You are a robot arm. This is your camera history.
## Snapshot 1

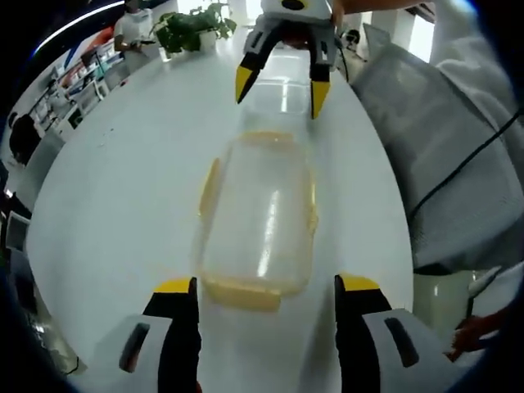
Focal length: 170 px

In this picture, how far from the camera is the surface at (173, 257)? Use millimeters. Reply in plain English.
Estimated at 151 millimeters.
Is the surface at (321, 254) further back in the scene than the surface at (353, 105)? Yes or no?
No
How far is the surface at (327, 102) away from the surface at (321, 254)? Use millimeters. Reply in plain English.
About 278 millimeters apart.
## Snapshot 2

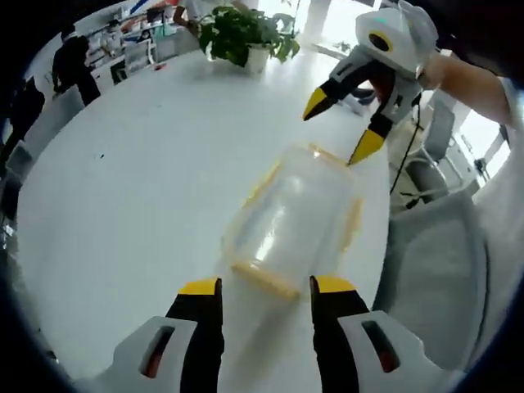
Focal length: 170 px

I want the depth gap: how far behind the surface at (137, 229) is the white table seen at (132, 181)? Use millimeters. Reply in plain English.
38 millimeters more distance.
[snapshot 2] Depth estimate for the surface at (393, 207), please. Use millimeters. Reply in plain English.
Approximately 1224 millimeters.
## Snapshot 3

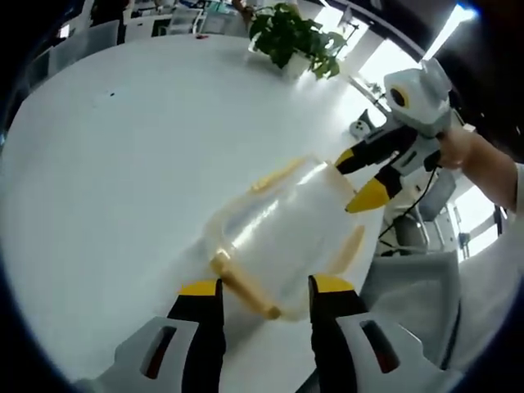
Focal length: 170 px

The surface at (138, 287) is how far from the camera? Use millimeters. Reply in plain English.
Approximately 121 millimeters.
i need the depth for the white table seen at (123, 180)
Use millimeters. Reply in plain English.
Looks like 163 millimeters.
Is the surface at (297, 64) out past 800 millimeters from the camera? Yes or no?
No
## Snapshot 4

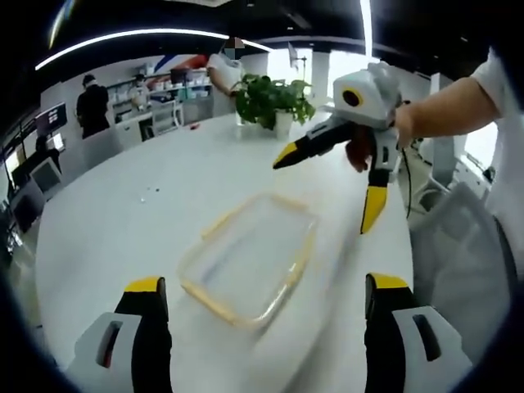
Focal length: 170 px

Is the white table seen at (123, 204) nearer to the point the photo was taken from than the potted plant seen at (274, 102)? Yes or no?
Yes
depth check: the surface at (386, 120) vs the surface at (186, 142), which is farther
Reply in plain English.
My answer is the surface at (186, 142).
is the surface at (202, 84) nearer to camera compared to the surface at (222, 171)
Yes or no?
No
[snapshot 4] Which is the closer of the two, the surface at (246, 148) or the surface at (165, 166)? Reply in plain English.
That would be the surface at (165, 166).
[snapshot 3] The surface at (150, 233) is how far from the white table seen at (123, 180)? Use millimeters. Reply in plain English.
I'd say 82 millimeters.
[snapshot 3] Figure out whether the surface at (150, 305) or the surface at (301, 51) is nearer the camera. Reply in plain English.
Pretty sure it's the surface at (150, 305).
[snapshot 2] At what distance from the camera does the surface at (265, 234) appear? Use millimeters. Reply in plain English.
Its depth is about 229 millimeters.
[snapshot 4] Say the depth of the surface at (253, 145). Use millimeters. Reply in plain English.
About 645 millimeters.
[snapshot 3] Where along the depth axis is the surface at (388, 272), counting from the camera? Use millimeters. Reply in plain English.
Estimated at 238 millimeters.
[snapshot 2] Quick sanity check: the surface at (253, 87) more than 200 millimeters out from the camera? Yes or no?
Yes
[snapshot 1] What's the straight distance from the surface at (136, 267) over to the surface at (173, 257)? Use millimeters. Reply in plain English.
~55 millimeters
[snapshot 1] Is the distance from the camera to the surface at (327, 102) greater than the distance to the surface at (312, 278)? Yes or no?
Yes
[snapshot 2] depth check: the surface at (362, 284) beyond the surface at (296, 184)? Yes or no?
No
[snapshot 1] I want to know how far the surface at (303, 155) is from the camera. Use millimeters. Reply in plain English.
213 millimeters from the camera.
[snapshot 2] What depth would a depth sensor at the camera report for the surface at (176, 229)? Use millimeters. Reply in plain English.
Depth: 211 millimeters.
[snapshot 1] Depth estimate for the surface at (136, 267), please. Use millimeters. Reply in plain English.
The surface at (136, 267) sits about 142 millimeters away.
